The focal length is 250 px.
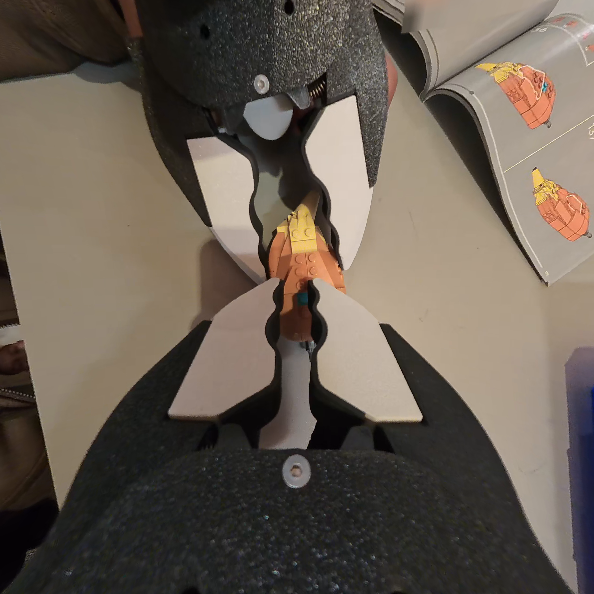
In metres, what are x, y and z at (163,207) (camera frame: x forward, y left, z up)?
(0.183, 0.098, 0.065)

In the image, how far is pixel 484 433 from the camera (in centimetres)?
6.1

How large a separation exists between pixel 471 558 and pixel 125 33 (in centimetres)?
24.3

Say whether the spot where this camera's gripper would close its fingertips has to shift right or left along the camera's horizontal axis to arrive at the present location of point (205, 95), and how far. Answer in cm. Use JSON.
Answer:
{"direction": "left", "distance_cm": 3.5}

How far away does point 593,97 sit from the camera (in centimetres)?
19.3

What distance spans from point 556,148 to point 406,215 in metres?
0.127

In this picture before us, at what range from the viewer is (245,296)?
110 millimetres

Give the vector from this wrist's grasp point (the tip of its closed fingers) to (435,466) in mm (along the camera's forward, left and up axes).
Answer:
(-90, -31, -46)

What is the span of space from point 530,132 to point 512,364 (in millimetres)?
176

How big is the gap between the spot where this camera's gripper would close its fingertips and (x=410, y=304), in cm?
10.1

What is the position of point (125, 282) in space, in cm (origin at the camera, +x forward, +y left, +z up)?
(17.7, 12.2, 1.0)

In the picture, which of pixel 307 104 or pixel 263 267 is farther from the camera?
pixel 263 267

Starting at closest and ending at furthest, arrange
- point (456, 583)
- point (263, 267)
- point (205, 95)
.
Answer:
point (456, 583), point (205, 95), point (263, 267)

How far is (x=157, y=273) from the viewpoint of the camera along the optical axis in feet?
0.589

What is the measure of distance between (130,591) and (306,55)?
0.146 m

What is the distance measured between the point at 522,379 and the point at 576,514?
10.9cm

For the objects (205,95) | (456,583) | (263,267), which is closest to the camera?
(456,583)

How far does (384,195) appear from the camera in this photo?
19.6 centimetres

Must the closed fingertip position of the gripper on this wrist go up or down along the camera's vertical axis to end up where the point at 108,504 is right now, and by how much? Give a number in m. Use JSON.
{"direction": "down", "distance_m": 0.048}

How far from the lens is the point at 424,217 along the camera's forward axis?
0.197 meters

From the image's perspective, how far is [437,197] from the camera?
0.199 meters

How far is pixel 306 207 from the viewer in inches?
6.44

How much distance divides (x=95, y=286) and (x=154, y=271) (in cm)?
4.1

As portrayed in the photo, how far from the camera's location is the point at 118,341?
0.175 metres

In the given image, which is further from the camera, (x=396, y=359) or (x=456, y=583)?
(x=396, y=359)

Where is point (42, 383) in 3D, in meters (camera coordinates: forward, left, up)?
(0.169, 0.173, -0.059)

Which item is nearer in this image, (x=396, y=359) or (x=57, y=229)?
(x=396, y=359)
